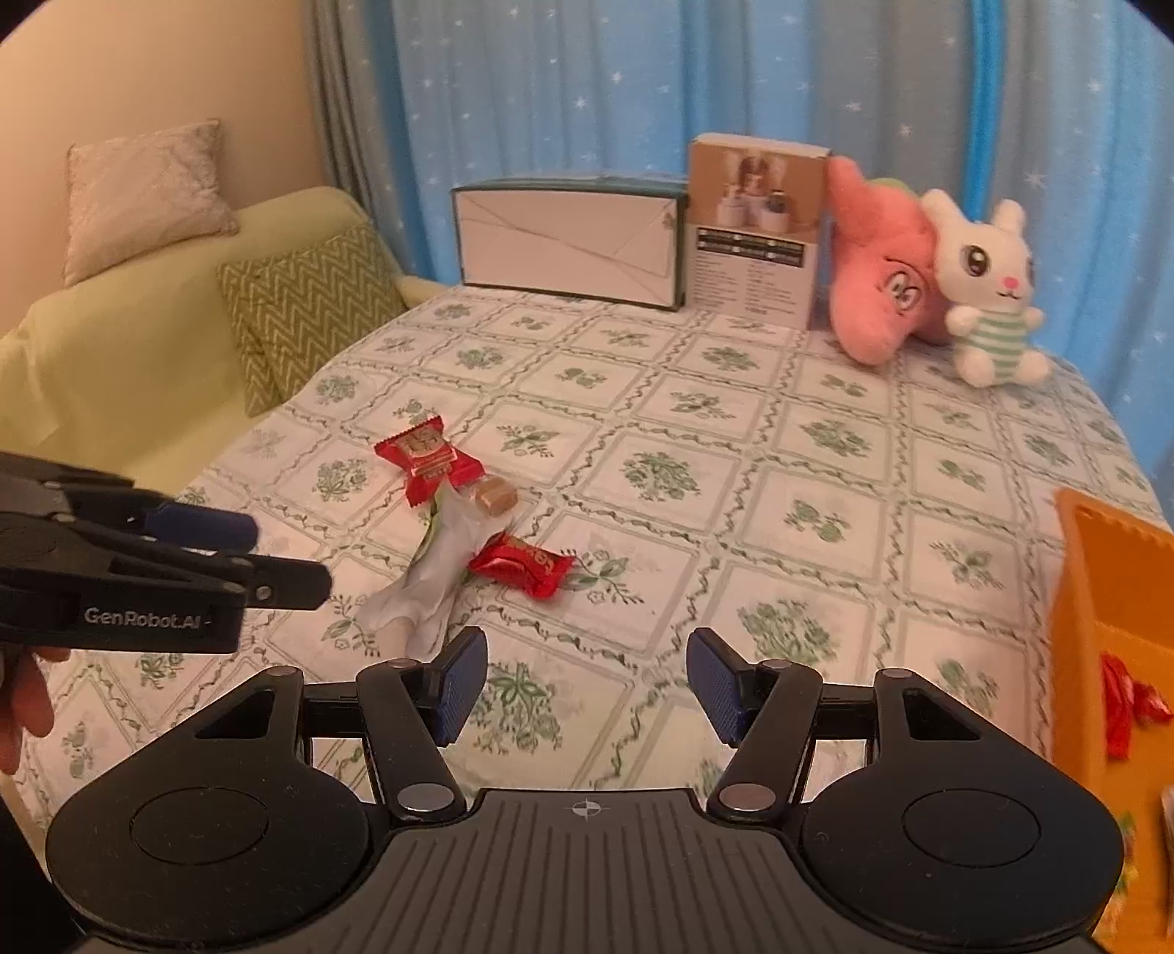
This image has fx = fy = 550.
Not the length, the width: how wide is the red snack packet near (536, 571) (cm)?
2.3 centimeters

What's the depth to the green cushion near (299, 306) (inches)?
40.3 inches

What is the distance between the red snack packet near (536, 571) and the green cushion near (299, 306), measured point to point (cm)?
106.8 centimeters

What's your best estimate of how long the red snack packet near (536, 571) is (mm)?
43 millimeters

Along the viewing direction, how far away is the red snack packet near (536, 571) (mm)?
271 millimeters

